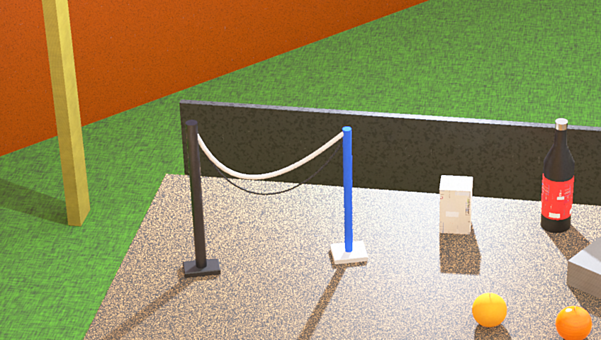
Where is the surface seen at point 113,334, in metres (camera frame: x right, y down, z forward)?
(-0.436, 0.383, 3.884)

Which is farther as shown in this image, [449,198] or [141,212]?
[141,212]

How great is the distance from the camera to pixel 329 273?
4.075m

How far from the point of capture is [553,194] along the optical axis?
4147mm

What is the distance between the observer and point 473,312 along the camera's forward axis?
3.850 metres

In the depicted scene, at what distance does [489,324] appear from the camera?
3.838 m

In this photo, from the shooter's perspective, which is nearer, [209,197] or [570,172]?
[570,172]

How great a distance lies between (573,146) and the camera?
4475 millimetres

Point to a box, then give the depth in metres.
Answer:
(455, 205), 4.168 metres

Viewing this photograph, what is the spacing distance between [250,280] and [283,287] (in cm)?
8.7

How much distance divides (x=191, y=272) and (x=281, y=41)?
3.013m

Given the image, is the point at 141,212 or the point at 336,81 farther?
the point at 336,81

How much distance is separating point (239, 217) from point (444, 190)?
54.2cm

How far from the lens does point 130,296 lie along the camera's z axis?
13.175 ft

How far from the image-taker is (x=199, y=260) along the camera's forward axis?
160.27 inches

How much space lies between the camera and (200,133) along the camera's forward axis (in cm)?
467.6

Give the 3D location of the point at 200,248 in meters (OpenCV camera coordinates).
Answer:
(-0.242, 0.190, 4.053)

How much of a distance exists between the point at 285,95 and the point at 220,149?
2.013 meters
